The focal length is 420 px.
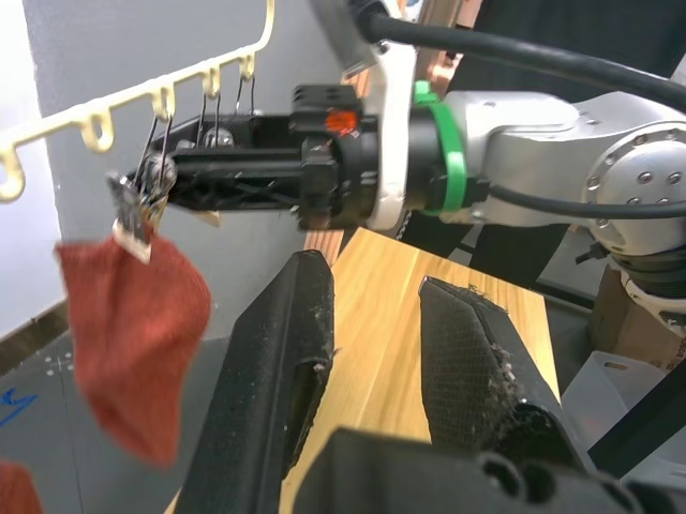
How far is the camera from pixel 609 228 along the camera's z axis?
0.646ft

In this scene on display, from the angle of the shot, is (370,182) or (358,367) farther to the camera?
(358,367)

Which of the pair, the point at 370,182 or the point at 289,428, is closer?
the point at 289,428

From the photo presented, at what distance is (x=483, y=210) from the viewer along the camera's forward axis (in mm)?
192

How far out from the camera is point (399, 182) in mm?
175

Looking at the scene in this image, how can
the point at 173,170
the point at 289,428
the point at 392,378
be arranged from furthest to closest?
1. the point at 392,378
2. the point at 173,170
3. the point at 289,428

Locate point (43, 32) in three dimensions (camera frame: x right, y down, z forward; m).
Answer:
(-0.543, -0.403, 0.753)

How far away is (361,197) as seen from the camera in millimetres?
180

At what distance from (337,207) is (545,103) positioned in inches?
3.96

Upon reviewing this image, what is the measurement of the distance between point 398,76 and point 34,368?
103.6 centimetres

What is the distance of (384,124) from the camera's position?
0.17 m

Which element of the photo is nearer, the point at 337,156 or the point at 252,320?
the point at 252,320

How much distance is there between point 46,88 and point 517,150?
36.69 inches

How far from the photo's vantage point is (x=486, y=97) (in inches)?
7.25

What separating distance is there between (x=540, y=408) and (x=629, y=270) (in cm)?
20.7

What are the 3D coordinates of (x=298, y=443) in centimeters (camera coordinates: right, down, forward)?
(-0.7, 3.1, 6.8)

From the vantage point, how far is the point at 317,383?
69mm

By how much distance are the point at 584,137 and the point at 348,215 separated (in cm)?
10.2

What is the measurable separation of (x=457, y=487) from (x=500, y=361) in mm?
26

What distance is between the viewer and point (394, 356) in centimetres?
41.2

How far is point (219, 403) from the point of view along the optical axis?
60mm

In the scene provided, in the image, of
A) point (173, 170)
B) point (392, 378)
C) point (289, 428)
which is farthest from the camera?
point (392, 378)

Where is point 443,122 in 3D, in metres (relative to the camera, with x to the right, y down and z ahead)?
(0.042, -0.057, 0.179)
